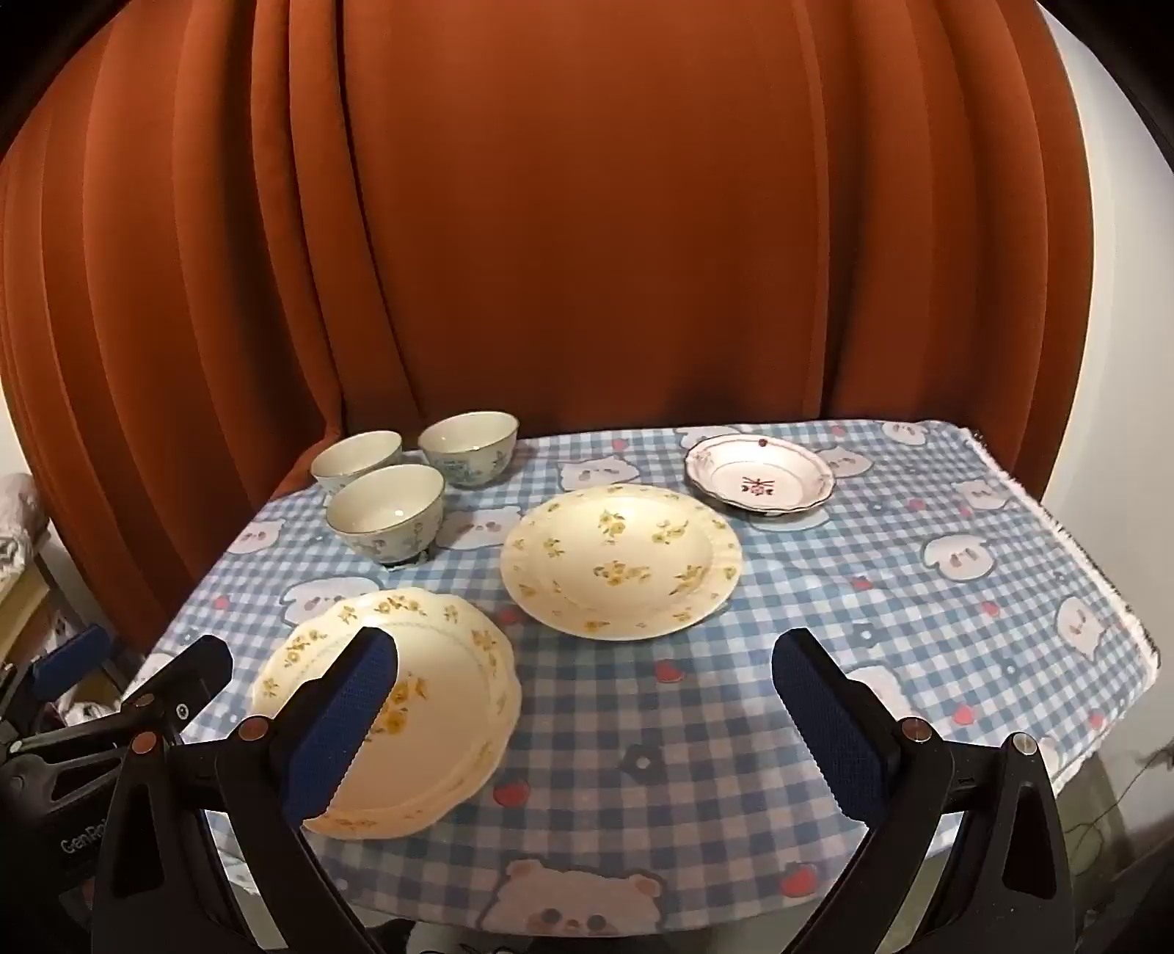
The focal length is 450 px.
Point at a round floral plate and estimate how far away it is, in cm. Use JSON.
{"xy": [621, 561], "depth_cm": 41.3}
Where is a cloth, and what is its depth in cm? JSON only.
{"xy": [658, 793], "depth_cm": 23.3}
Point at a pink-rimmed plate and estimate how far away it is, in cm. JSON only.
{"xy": [752, 472], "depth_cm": 52.7}
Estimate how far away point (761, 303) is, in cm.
53.7
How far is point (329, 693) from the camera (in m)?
0.079
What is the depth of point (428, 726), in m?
0.274
